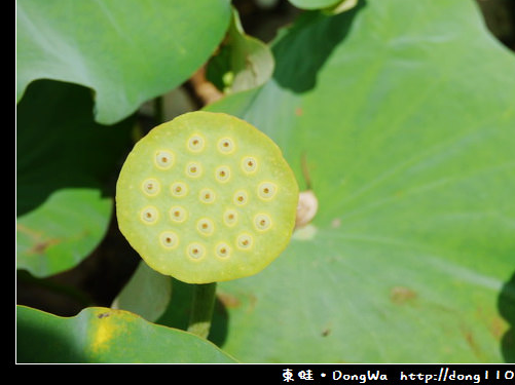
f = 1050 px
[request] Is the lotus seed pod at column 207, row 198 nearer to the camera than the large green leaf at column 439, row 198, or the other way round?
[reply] The lotus seed pod is closest.
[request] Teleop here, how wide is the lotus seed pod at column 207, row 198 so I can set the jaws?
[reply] 7.8 cm
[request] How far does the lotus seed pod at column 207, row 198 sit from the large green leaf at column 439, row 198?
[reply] About 26.7 cm apart.
